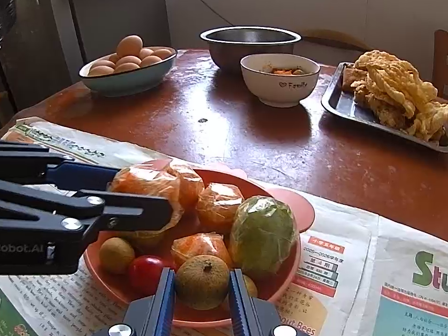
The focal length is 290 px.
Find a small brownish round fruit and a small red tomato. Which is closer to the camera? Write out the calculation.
Small brownish round fruit: pixel (201, 282), depth ≈ 11.5 cm
Small red tomato: pixel (146, 273), depth ≈ 17.6 cm
Comparison: 11.5 < 17.6
Closer to the camera: small brownish round fruit
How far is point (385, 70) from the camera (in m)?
0.30
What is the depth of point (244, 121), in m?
0.36
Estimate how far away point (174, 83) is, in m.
0.48
